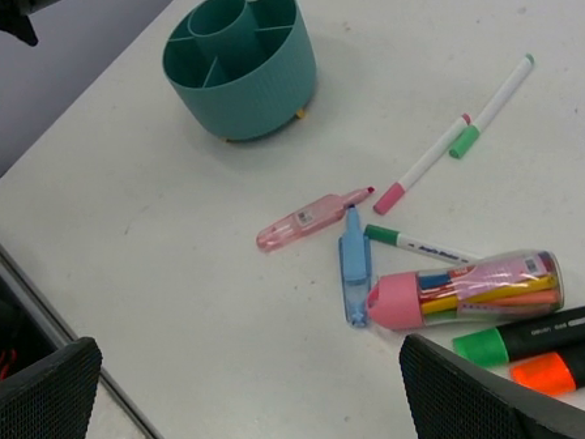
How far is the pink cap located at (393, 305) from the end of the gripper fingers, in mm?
about 252 mm
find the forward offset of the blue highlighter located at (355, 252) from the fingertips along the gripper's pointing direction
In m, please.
about 0.213 m
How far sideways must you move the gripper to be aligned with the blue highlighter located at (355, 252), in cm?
right: 8.7 cm
